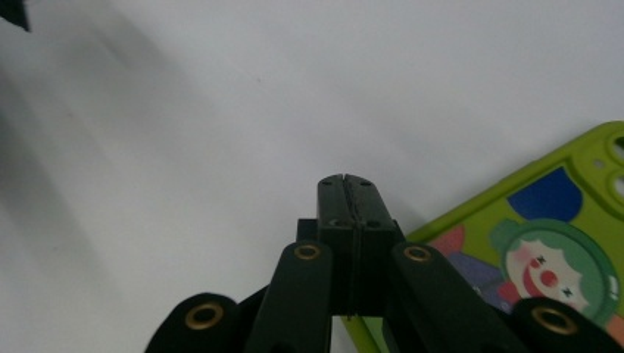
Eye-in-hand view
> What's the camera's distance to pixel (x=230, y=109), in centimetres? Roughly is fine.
Estimated at 17 centimetres.
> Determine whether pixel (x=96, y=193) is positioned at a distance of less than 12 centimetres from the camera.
No.
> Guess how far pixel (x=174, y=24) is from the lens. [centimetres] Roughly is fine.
Maybe 20 centimetres.
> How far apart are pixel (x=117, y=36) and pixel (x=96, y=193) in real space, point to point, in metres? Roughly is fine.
It comes to 0.11 metres.
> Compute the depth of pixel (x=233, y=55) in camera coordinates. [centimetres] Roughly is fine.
About 19 centimetres from the camera.
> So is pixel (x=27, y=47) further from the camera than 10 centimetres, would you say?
Yes.
